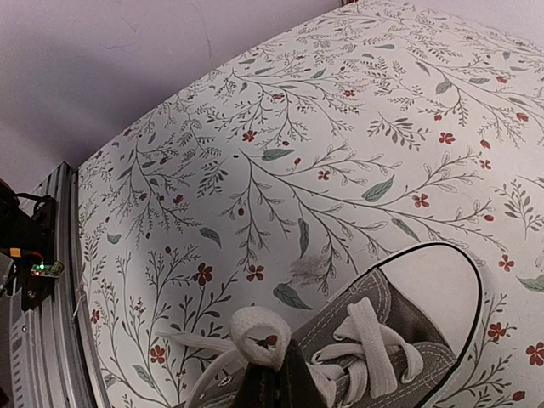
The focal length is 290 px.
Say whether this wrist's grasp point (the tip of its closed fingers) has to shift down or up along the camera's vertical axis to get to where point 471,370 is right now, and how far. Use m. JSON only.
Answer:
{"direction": "down", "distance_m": 0.049}

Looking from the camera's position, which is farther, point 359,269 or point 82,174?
point 82,174

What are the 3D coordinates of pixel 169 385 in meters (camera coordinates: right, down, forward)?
(-0.077, 0.136, 0.176)

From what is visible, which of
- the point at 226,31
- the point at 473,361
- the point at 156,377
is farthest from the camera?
the point at 226,31

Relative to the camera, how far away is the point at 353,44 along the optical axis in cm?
38.8

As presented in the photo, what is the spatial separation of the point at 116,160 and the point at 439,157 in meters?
0.417

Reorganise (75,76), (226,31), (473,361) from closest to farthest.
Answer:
(473,361) < (75,76) < (226,31)

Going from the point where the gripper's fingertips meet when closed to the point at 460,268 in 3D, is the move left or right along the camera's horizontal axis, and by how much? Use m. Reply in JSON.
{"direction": "right", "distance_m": 0.096}

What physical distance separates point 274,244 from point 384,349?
0.133m

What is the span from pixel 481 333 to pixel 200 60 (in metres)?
0.597

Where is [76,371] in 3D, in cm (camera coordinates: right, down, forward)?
(-19.3, 16.5, 20.4)

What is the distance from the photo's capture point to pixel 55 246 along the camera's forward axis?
320 mm

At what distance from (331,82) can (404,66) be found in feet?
0.325

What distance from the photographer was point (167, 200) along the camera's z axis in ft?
0.973

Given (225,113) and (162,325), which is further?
(225,113)

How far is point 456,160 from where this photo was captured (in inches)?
8.52

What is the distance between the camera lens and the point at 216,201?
27.3 cm

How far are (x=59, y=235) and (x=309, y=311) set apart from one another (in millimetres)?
360

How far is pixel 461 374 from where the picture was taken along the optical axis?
127 millimetres

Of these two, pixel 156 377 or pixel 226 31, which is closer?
pixel 156 377

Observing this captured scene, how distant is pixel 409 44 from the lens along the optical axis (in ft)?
1.147

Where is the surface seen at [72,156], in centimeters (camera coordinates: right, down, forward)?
(-40.4, -9.2, 48.3)

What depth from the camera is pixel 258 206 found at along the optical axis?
9.95 inches

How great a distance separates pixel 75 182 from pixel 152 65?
0.852ft

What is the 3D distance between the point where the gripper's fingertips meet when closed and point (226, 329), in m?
0.113

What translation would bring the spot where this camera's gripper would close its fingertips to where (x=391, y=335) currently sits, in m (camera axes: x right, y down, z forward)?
(0.050, 0.006, 0.017)

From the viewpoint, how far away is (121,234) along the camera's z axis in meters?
0.289
